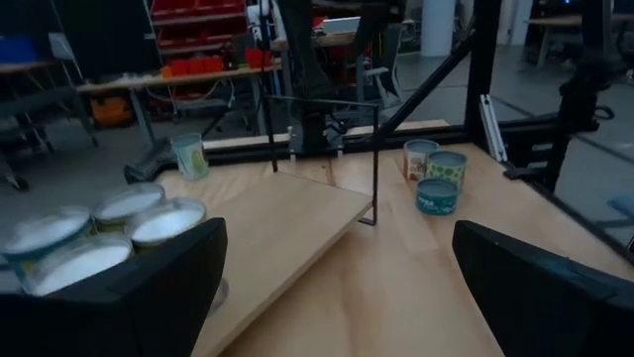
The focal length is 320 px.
I need the distance from the fingertips to the teal can at (437, 197). Use m. Just the number.
0.421

